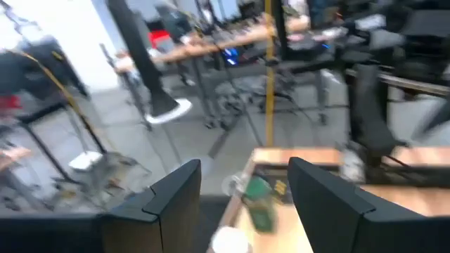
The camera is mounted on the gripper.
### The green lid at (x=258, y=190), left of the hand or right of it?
right

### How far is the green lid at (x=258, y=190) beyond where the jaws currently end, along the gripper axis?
242 mm

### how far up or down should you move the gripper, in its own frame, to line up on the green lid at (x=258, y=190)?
down: 182 mm

